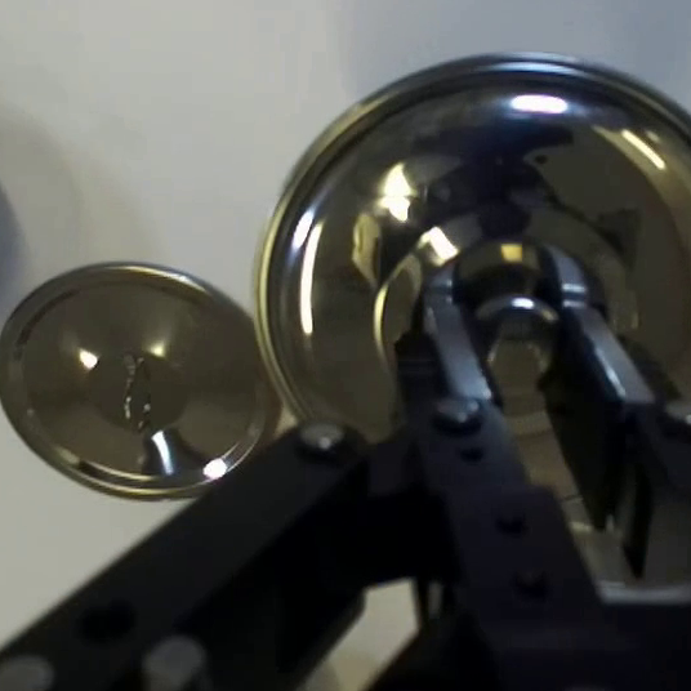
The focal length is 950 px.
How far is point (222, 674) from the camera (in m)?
0.090
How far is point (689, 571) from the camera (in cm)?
10.6
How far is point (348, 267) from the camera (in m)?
0.195
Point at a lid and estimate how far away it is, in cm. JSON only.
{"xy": [506, 154], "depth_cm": 18.5}
